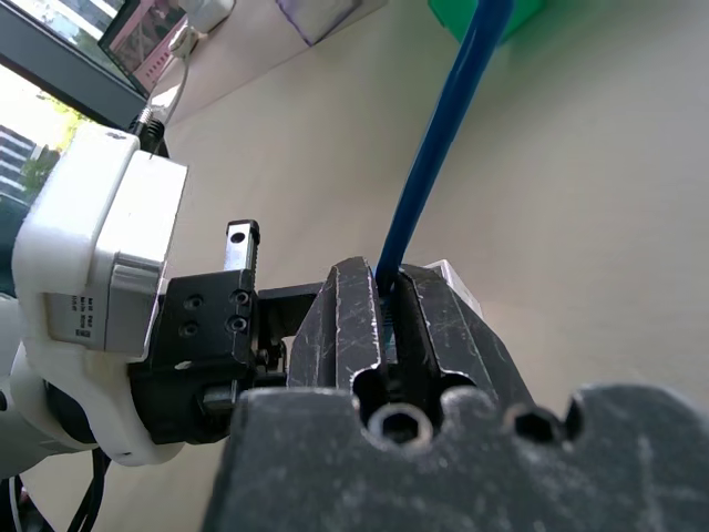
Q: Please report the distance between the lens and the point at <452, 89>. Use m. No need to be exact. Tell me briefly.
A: The depth of the point at <452, 89> is 0.07 meters.
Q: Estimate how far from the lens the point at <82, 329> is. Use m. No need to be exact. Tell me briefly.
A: The point at <82, 329> has a depth from the camera of 0.10 meters.
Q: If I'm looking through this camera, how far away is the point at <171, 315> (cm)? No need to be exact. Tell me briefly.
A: From the viewpoint of this photo, the point at <171, 315> is 14 centimeters away.
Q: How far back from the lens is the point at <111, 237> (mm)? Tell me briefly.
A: The point at <111, 237> lies at roughly 90 millimeters from the camera.
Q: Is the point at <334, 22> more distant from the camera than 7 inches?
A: Yes.
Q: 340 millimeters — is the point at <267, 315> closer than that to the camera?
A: Yes.
